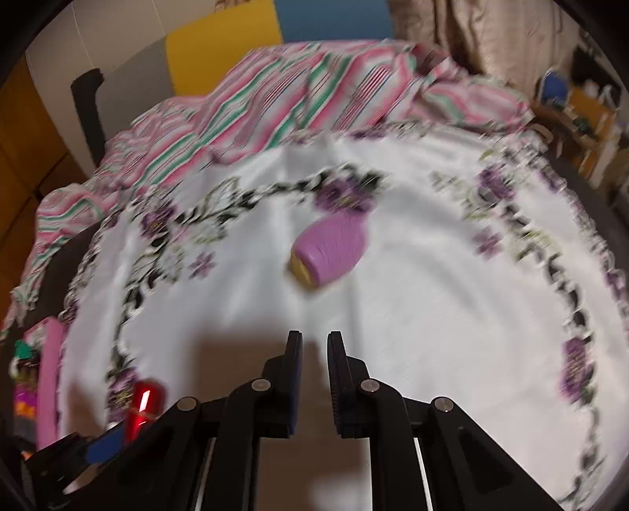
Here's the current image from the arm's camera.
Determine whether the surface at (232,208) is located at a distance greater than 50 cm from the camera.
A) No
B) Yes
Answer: A)
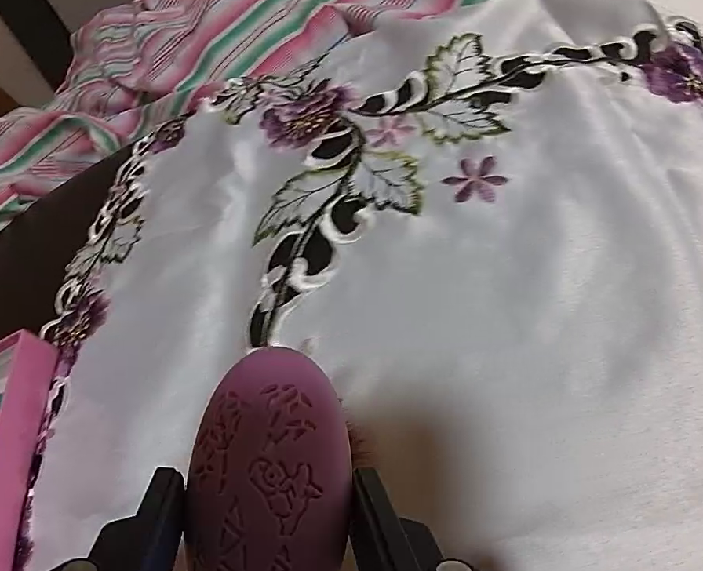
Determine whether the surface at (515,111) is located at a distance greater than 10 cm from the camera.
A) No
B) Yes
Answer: B)
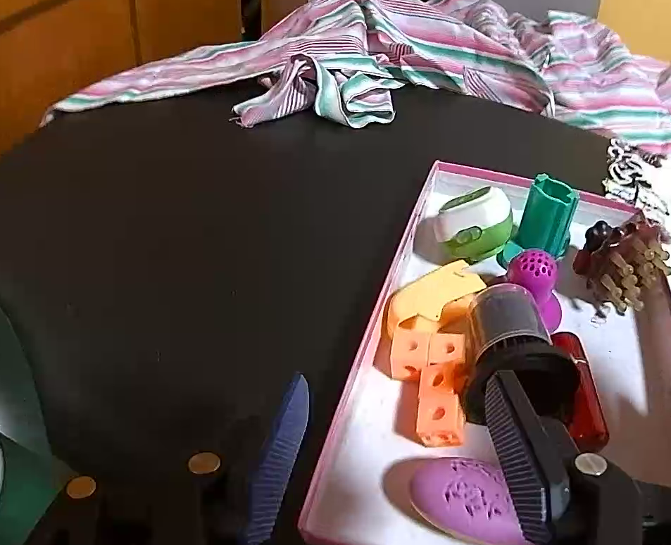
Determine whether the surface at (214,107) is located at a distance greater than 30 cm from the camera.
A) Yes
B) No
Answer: A)
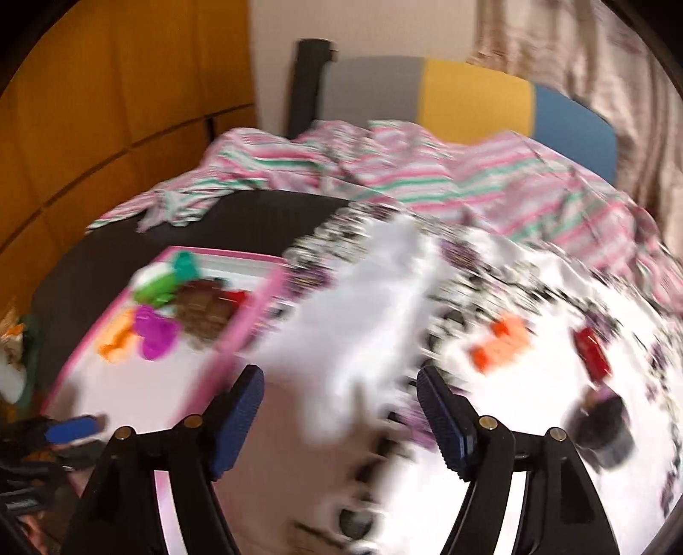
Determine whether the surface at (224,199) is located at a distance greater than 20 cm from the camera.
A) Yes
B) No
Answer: A)
